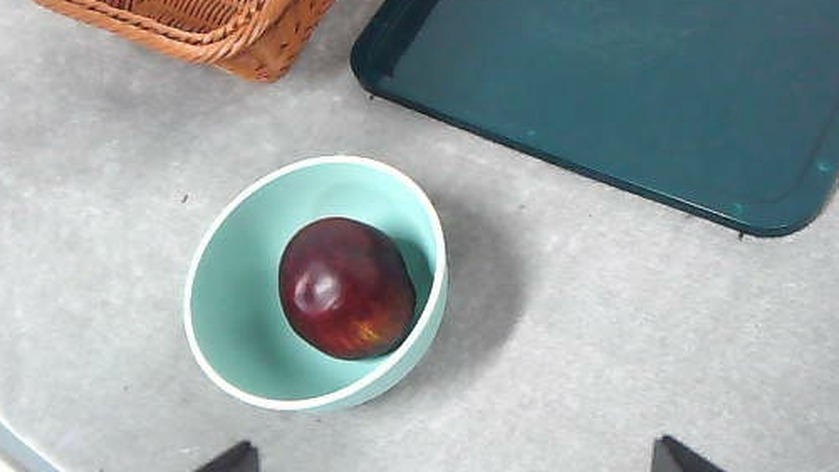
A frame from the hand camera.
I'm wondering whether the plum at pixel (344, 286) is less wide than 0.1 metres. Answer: yes
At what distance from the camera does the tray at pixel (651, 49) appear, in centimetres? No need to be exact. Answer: 39 centimetres
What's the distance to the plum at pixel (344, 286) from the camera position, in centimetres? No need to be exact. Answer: 32 centimetres
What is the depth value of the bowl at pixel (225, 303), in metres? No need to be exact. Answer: 0.35 metres
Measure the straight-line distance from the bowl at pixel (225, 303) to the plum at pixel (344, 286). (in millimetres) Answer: 68 millimetres
